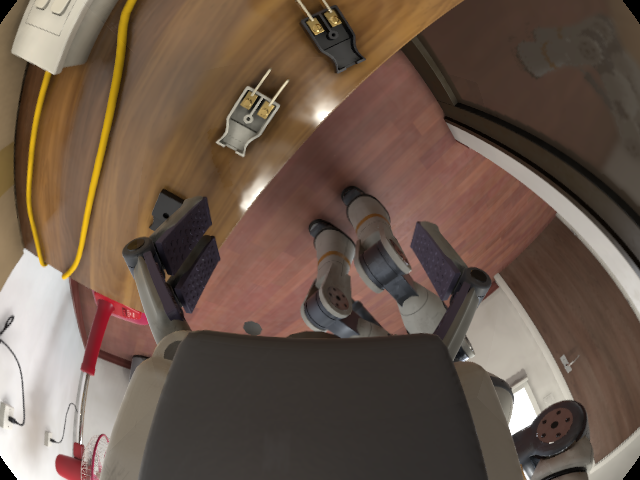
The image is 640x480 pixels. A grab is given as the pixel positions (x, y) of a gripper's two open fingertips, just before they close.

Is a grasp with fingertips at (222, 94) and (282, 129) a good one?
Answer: Yes

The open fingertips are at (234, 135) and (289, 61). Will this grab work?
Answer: No

